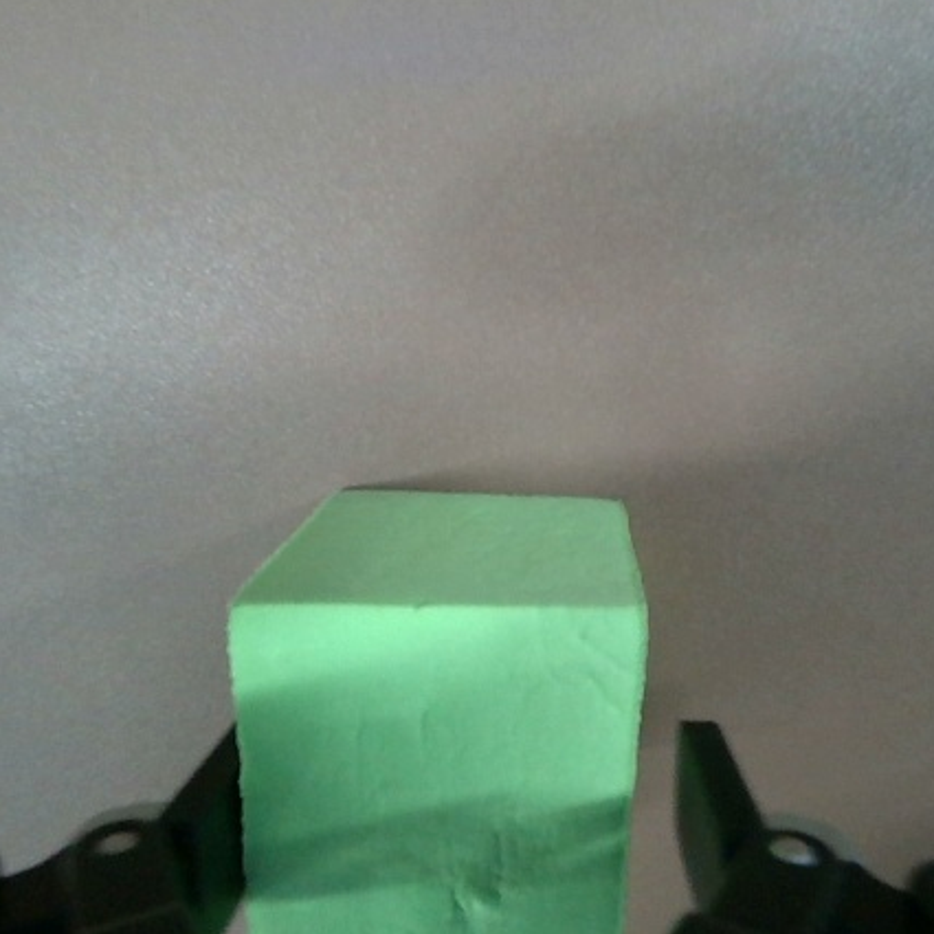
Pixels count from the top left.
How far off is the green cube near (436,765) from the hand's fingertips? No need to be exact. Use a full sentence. From the fingertips, the distance to the green cube near (436,765) comes to 0.04 metres.
